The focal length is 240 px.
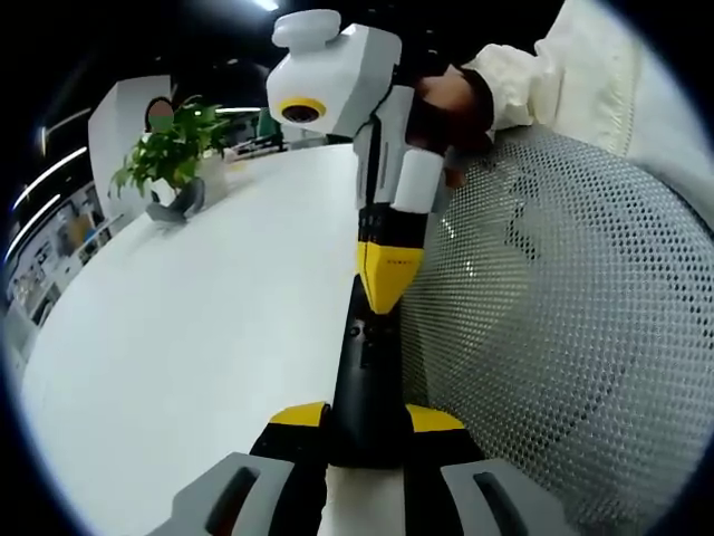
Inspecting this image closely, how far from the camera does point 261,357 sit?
15.0 centimetres

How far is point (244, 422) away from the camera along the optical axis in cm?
11.2

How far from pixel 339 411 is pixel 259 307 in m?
0.128

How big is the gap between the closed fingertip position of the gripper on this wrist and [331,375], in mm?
27

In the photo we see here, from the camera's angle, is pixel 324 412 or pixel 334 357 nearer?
pixel 324 412

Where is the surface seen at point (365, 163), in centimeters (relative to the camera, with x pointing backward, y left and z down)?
(-13.4, 0.3, -7.7)

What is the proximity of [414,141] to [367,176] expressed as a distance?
45 mm

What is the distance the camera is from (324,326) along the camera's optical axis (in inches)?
6.77

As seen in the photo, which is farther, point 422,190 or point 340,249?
point 340,249

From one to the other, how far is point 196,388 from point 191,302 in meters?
0.113

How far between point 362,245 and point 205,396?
0.495 feet

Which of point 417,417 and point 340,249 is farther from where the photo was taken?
point 340,249

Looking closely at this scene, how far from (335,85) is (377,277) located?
107 mm

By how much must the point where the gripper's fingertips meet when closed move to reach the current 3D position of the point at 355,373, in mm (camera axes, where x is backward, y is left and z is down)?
(12, 4, -7)

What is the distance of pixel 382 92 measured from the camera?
0.295 ft

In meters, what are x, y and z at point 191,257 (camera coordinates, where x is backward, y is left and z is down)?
(-0.273, 0.263, -0.044)

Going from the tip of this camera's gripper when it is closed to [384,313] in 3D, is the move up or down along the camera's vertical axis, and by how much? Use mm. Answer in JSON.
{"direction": "up", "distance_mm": 35}

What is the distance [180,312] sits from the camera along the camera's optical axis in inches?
7.37

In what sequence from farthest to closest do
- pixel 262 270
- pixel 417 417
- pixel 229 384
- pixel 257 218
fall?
pixel 257 218 > pixel 262 270 > pixel 229 384 > pixel 417 417

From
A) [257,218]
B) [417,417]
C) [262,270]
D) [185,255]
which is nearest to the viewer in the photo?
[417,417]

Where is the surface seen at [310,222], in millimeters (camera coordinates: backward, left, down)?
(-317, 83, -90)

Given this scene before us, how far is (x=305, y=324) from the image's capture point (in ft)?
0.572

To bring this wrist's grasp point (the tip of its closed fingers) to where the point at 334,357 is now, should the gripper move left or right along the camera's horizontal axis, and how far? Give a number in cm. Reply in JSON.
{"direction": "left", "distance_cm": 2.1}

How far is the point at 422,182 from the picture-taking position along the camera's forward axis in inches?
3.92

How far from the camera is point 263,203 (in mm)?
413

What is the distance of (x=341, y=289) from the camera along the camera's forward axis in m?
0.204

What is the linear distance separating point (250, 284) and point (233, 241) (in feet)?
0.411
